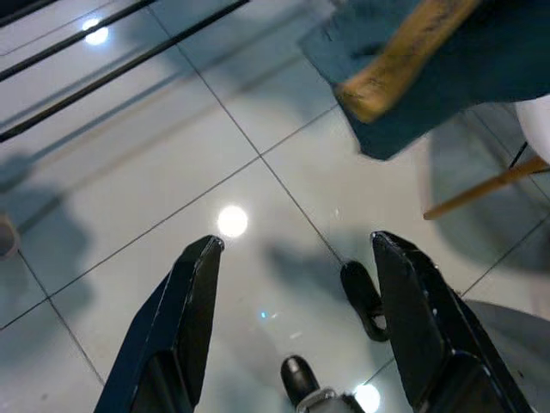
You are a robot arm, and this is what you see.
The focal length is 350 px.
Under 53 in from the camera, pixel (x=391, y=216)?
yes
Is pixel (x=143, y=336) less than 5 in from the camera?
yes
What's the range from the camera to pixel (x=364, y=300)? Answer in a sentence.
I'd say 29.2 in.
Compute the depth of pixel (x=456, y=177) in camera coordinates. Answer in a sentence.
Its depth is about 34.4 in.
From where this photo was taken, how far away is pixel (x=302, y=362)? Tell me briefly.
Somewhere near 28.0 in.
